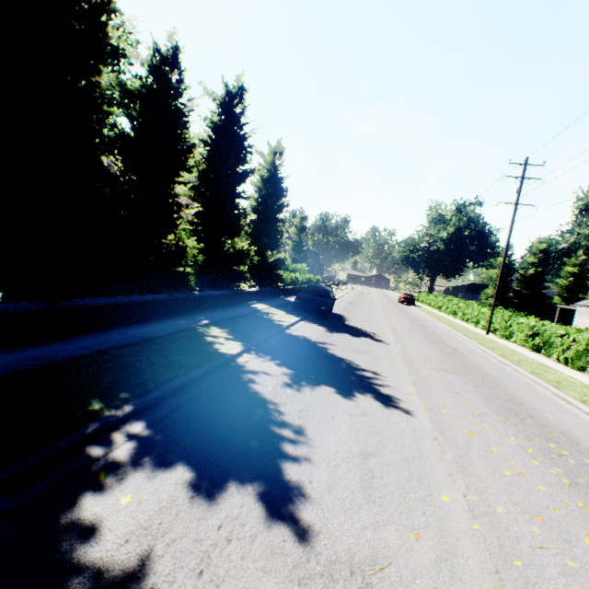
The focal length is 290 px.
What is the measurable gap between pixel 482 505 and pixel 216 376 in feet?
15.1

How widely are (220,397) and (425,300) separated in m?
47.1

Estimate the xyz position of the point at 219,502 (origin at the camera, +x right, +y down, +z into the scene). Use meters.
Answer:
(-0.75, 2.06, 2.93)

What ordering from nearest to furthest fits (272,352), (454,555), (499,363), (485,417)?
(454,555)
(485,417)
(272,352)
(499,363)

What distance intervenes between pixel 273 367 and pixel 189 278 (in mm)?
6213

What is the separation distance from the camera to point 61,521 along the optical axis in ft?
8.11

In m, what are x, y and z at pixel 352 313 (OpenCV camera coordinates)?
(4.10, 1.32, 20.66)

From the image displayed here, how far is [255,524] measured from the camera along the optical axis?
2.74 meters

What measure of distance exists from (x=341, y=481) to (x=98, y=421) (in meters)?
3.09

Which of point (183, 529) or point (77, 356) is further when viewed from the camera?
point (77, 356)

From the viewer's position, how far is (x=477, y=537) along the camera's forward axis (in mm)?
3000

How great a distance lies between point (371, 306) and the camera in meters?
28.4

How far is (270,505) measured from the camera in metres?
2.98

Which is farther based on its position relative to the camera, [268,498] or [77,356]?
[77,356]

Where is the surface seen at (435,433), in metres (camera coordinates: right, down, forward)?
(2.43, 2.39, 5.06)

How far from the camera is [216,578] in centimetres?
223

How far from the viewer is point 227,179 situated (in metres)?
13.5

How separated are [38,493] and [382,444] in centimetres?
410

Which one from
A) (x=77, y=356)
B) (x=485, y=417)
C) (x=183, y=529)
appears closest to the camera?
(x=183, y=529)

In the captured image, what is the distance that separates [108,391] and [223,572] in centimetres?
321

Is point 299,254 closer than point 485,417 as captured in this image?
No

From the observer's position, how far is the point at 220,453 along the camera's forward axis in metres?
3.66

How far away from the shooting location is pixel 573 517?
3.55 meters
